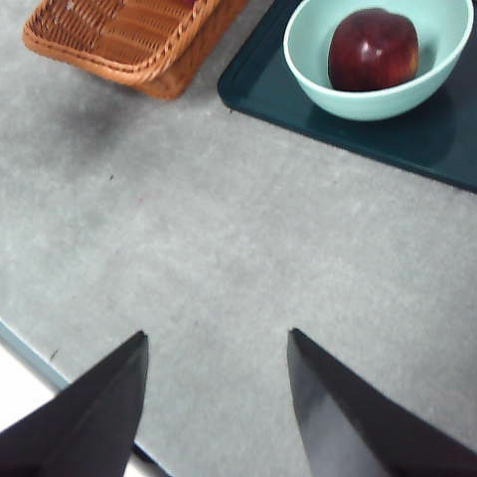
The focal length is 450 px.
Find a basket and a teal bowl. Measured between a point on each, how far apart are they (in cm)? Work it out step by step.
Basket: at (155, 29), depth ≈ 45.6 cm
Teal bowl: at (442, 22), depth ≈ 31.3 cm
Offset in the image plane ≈ 22.7 cm
Depth offset = 45.6 - 31.3 = 14.3 cm
Straight-line distance = √(offset in the image plane² + depth offset²) = √(22.7² + 14.3²) = 26.8 cm
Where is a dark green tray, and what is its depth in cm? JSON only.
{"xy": [462, 139], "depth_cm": 30.8}
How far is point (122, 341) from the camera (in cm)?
33.3
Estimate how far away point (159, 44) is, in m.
0.445
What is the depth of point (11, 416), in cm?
33.8
